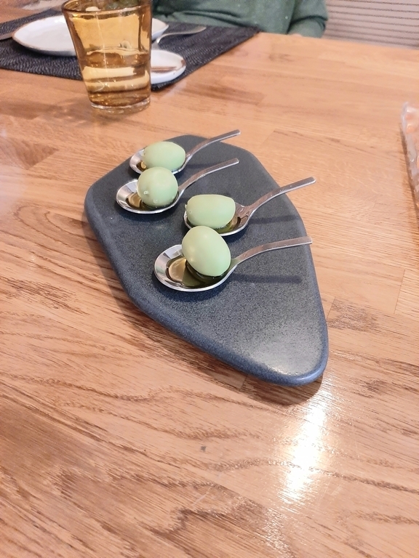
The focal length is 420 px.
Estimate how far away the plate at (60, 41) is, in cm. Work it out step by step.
Edge pixels: (14, 32), (155, 38)
Actual span across the view ≈ 22.3 cm
Span in the image = √((155 - 14)² + (38 - 32)²) = 141 px
Distance = focal length × actual span / span in the image = 420 × 22.3 / 141 = 66.4 cm
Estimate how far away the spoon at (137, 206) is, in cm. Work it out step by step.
Edge pixels: (117, 190), (236, 164)
Actual span across the view ≈ 8.6 cm
Span in the image = √((236 - 117)² + (190 - 164)²) = 122 px
Distance = focal length × actual span / span in the image = 420 × 8.6 / 122 = 29.6 cm
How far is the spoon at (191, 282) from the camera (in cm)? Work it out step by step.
Edge pixels: (158, 255), (309, 244)
Actual span across the view ≈ 8.7 cm
Span in the image = √((309 - 158)² + (255 - 244)²) = 151 px
Distance = focal length × actual span / span in the image = 420 × 8.7 / 151 = 24.2 cm
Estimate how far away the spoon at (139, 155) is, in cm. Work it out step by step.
Edge pixels: (130, 157), (239, 135)
Actual span across the view ≈ 8.9 cm
Span in the image = √((239 - 130)² + (157 - 135)²) = 111 px
Distance = focal length × actual span / span in the image = 420 × 8.9 / 111 = 33.7 cm
